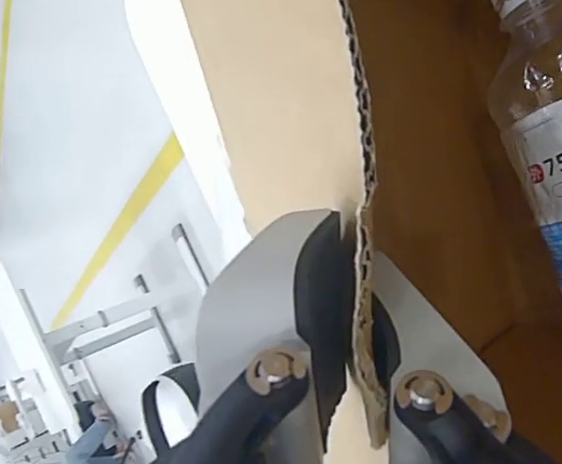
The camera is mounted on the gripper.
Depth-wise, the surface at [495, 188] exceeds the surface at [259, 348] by 16.5 cm.
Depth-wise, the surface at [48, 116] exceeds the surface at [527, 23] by 277.8 cm.
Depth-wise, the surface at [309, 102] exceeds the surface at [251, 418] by 4.2 cm.
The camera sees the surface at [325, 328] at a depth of 11.2 cm.
